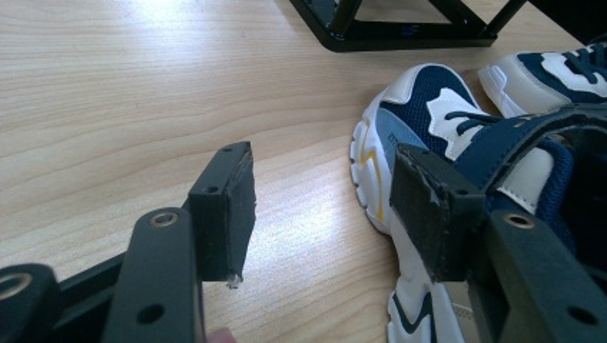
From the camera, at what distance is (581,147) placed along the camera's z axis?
0.419 ft

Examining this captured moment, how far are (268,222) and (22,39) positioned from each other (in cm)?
17.3

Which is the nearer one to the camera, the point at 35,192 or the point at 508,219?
the point at 508,219

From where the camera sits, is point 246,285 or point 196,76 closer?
point 246,285

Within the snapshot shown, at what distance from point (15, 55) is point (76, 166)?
0.081m

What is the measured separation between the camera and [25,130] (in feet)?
0.478

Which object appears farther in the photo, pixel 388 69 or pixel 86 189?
pixel 388 69

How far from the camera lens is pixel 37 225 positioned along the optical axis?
126 millimetres

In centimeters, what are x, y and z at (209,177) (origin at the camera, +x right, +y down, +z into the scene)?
(-2.5, 0.2, 8.3)

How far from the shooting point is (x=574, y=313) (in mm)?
48

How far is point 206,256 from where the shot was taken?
3.11 inches

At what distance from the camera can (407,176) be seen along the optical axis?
3.85 inches

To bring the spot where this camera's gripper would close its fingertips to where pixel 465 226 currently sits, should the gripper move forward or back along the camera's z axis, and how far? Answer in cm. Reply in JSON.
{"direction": "back", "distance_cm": 3.3}

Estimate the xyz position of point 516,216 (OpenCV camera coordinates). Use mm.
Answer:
(48, 10, 70)

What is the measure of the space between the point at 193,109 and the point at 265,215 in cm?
7.9

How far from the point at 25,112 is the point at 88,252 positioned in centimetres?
8.2

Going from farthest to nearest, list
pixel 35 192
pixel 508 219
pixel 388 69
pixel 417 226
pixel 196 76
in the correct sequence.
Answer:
pixel 388 69
pixel 196 76
pixel 35 192
pixel 417 226
pixel 508 219

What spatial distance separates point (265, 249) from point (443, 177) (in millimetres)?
96

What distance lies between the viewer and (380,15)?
340 mm

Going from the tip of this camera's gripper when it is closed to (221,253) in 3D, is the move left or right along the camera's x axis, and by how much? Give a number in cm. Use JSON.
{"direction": "left", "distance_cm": 2.6}

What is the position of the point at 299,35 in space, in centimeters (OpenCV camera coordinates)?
(-0.3, -11.8, 26.7)

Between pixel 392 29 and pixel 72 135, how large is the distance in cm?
28.0

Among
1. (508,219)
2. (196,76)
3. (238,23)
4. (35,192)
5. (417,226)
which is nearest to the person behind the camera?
(508,219)

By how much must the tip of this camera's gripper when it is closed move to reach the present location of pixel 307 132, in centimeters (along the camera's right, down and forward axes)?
(-0.2, -2.1, 9.7)

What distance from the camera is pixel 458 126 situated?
15.4 centimetres

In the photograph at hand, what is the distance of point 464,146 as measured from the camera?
0.141m

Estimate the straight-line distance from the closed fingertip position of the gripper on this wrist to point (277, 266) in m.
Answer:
0.067
